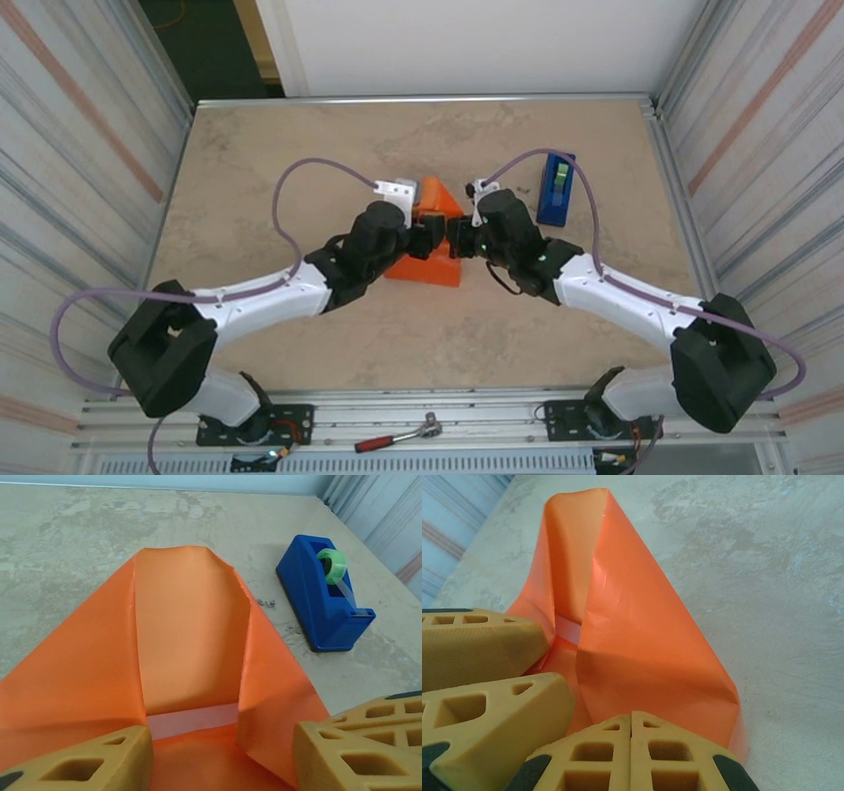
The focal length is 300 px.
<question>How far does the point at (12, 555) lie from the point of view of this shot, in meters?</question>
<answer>In this image, the depth of the point at (12, 555) is roughly 0.325 m.</answer>
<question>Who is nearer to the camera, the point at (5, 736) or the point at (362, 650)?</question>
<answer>Of the point at (5, 736) and the point at (362, 650), the one in front from the camera's view is the point at (5, 736).</answer>
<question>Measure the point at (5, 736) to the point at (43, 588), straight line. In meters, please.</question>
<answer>Between the point at (5, 736) and the point at (43, 588), the distance is 0.262 m.</answer>
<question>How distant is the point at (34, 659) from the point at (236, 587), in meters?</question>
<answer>From the point at (236, 587) to the point at (34, 659) it is 0.070 m.</answer>
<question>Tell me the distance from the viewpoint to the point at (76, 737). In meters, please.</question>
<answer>The point at (76, 737) sits 0.089 m from the camera.</answer>
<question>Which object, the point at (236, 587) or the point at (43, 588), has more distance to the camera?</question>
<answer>Of the point at (236, 587) and the point at (43, 588), the one farther from the camera is the point at (43, 588).</answer>
